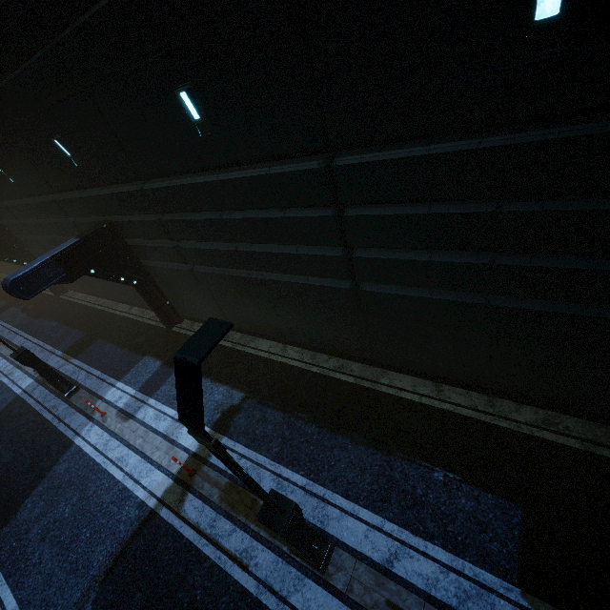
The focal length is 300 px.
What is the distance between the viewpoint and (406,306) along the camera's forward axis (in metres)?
6.73

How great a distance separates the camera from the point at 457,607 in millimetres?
5055

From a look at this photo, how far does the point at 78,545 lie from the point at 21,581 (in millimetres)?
1358

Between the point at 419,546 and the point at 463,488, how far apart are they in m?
1.43

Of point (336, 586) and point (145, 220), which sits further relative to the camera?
point (145, 220)

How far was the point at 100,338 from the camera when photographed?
1450 centimetres

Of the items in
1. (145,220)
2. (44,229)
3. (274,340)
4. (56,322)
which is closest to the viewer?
(145,220)

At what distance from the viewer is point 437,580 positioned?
533 cm

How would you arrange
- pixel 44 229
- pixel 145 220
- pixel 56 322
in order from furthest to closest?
pixel 56 322 > pixel 44 229 > pixel 145 220

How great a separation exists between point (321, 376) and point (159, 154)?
739 cm

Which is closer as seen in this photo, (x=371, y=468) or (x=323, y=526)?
(x=323, y=526)

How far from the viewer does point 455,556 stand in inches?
217

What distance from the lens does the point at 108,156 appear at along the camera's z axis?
28.3 feet

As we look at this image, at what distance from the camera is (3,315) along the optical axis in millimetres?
20156

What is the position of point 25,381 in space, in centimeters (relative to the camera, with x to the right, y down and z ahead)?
(-1243, 341, 1355)

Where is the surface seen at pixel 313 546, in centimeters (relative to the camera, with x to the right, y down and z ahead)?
(14, 419, 529)

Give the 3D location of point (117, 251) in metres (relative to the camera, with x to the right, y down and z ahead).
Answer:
(-6.72, -1.93, 10.94)

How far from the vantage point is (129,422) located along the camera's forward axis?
32.9ft

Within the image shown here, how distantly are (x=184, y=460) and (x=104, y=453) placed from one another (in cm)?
303

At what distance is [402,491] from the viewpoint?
6473 mm

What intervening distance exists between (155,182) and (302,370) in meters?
6.83

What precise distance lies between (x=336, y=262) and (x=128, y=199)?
6903mm
